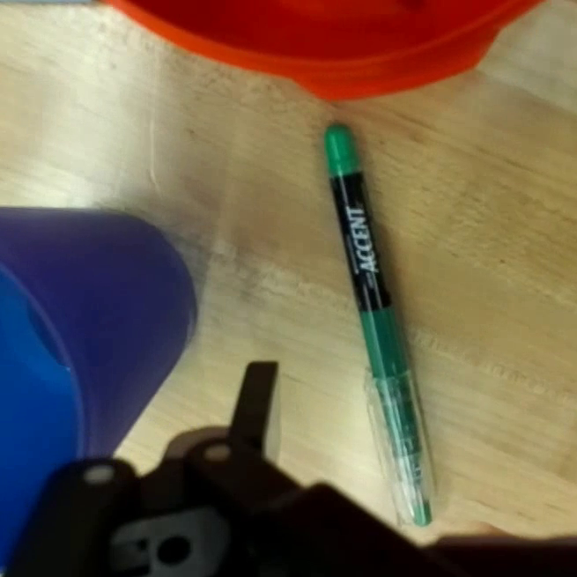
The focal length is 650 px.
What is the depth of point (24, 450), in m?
0.185
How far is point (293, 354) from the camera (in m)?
0.218
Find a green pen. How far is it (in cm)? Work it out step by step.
Position in the image: (367, 255)
Opposite edges: (344, 124), (415, 524)
Size in the image = √((415 - 344)² + (524 - 124)²) = 406 px
True size ≈ 13.0 cm
Distance = focal length · true size / size in the image = 650 · 13.0 / 406 = 20.8 cm
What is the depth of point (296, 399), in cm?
22.2
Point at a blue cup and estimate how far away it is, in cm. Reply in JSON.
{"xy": [127, 272], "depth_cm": 16.8}
